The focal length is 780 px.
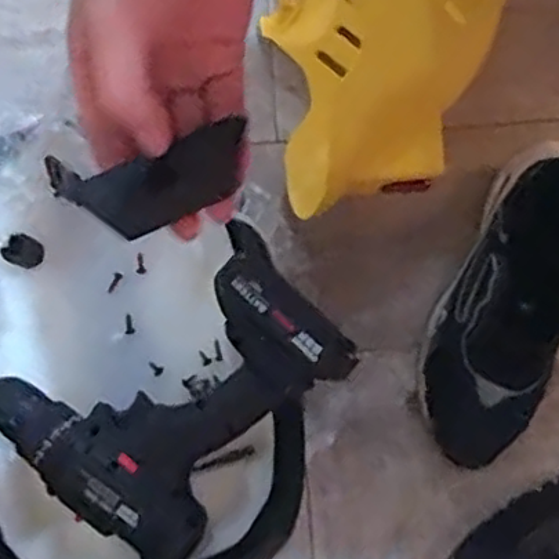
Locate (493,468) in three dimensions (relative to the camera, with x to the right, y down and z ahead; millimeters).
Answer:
(178, 154, 659)

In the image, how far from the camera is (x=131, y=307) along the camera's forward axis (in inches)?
25.11

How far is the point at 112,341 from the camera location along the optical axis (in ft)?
2.08

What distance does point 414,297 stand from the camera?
2.245 feet

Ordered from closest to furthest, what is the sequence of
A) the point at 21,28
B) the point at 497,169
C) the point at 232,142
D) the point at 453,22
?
the point at 232,142 < the point at 453,22 < the point at 497,169 < the point at 21,28

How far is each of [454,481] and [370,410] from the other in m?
0.09

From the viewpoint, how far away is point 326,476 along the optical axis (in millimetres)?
680

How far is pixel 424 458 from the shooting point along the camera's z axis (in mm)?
670

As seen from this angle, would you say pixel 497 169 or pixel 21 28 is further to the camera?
pixel 21 28

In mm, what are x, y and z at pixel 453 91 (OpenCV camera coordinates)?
(142, -153, 619)

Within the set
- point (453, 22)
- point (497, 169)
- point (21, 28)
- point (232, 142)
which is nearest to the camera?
point (232, 142)

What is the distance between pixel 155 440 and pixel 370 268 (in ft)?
0.81

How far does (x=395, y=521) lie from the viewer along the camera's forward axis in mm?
667

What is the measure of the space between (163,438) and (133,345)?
0.11m

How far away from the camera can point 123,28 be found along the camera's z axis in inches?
11.72

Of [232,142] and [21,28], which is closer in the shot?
[232,142]

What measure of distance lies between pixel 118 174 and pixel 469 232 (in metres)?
0.43

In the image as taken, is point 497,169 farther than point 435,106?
Yes

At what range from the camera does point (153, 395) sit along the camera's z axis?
623 millimetres

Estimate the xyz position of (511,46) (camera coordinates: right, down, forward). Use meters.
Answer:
(0.226, -0.226, 0.728)

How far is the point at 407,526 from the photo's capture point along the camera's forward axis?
0.66m

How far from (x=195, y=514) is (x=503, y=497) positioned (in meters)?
0.26

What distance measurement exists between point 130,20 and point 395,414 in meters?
0.47
